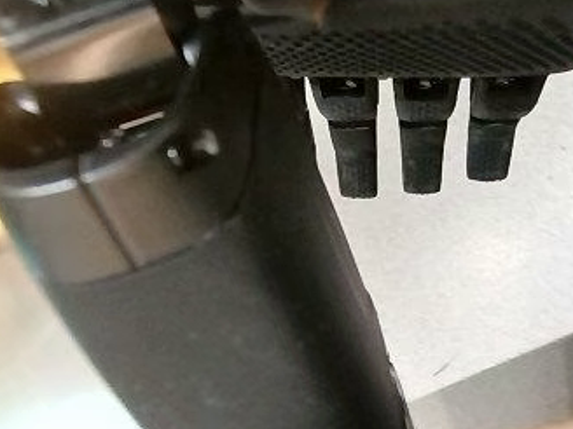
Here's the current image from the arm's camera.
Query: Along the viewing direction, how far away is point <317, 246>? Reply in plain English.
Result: The z-distance from the camera to point <317, 246> is 0.06 metres.
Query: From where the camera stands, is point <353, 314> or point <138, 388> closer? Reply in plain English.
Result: The nearer to the camera, of point <353, 314> and point <138, 388>, is point <353, 314>.
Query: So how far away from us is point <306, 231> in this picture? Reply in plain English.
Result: The distance from the camera to point <306, 231> comes out to 0.06 metres.
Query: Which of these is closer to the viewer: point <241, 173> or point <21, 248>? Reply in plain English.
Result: Comparing point <241, 173> with point <21, 248>, the nearer to the camera is point <241, 173>.
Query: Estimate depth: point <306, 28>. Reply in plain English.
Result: The range from the camera to point <306, 28> is 0.06 metres.
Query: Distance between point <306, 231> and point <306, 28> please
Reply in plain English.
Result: The actual distance between point <306, 231> and point <306, 28> is close to 0.02 metres.
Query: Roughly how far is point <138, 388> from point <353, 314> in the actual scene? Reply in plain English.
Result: The actual distance between point <138, 388> and point <353, 314> is close to 0.04 metres.
